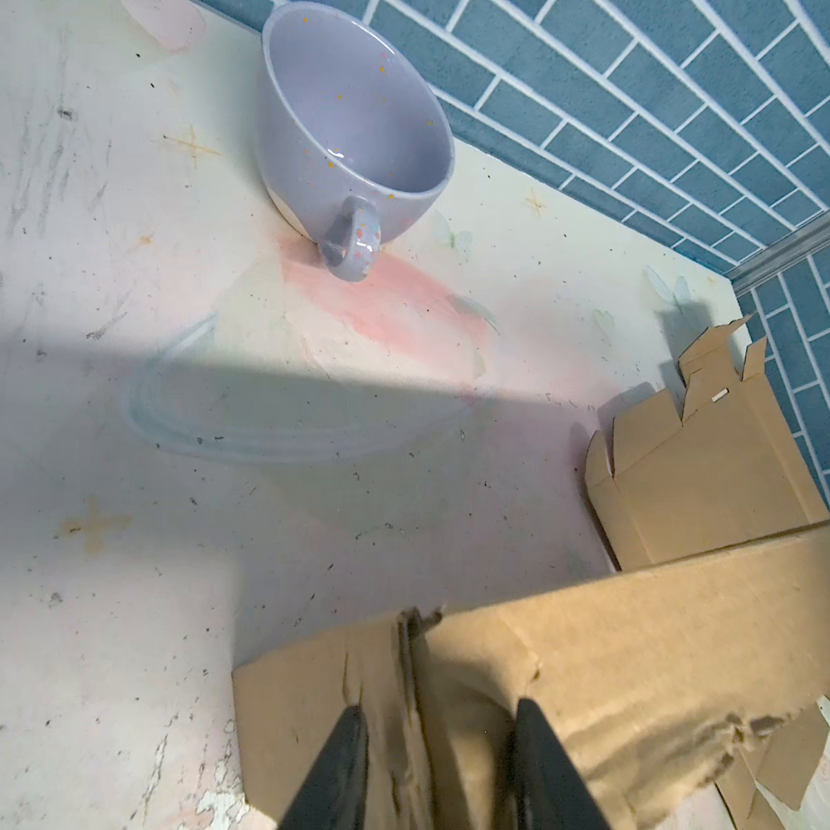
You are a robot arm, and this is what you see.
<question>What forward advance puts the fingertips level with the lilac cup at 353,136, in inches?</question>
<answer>12.7in</answer>
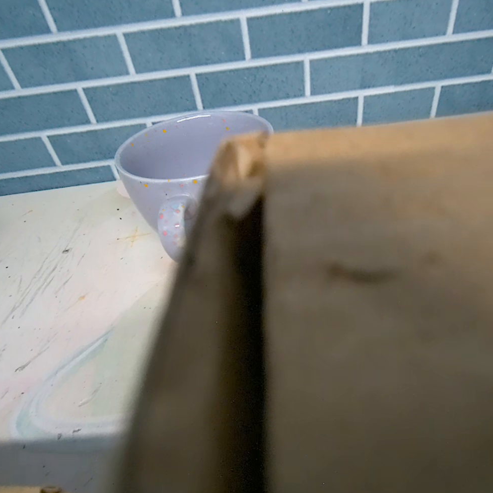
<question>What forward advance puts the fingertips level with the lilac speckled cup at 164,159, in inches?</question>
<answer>9.8in</answer>
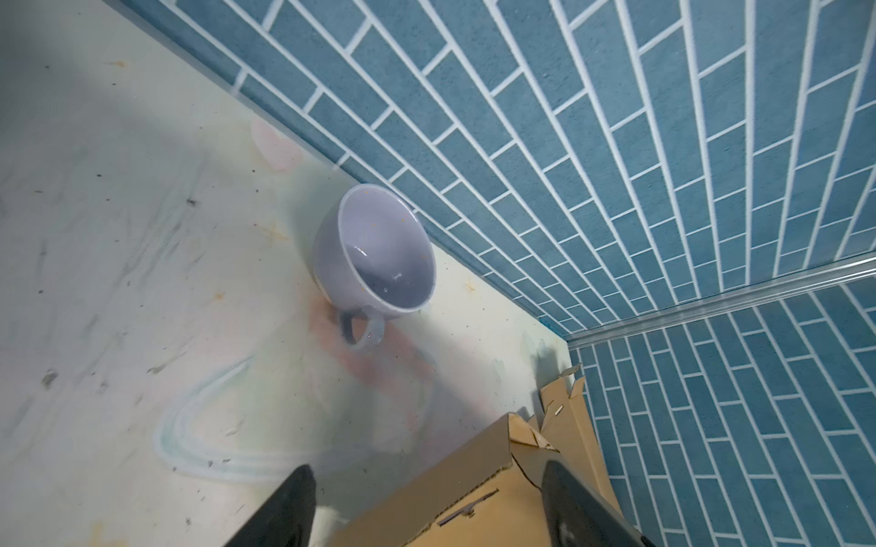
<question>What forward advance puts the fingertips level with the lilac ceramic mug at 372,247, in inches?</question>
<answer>10.6in</answer>
